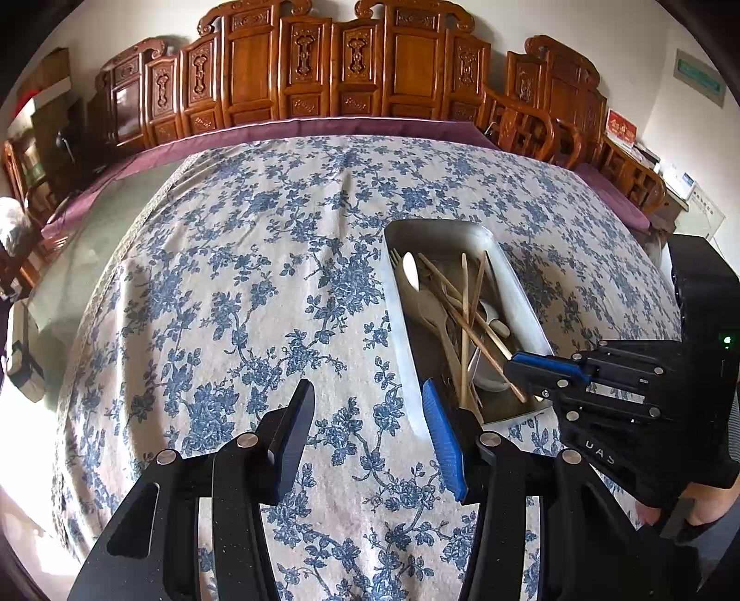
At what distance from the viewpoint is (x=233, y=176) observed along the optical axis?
436 millimetres

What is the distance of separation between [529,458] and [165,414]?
273 millimetres

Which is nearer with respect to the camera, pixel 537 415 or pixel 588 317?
pixel 537 415

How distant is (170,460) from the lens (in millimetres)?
62

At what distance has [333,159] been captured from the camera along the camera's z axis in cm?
47.5

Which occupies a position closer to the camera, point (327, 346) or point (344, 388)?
point (344, 388)

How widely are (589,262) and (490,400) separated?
334mm

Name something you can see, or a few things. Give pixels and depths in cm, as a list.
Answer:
- floral cloth [231, 301]: 27.6 cm
- metal tray [509, 288]: 25.6 cm
- brown chopstick [458, 310]: 25.4 cm

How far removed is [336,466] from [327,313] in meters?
0.142

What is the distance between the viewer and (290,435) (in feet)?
0.276

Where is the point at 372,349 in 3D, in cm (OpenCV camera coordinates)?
(0.2, 3.1, 25.5)

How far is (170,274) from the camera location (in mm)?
294

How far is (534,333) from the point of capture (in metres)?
0.220

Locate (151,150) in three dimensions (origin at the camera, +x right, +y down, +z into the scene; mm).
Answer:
(-1026, -773, 869)

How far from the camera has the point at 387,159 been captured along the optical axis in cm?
48.4

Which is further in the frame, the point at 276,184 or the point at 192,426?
the point at 276,184

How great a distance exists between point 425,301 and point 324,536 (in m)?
0.213

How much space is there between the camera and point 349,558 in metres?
0.151
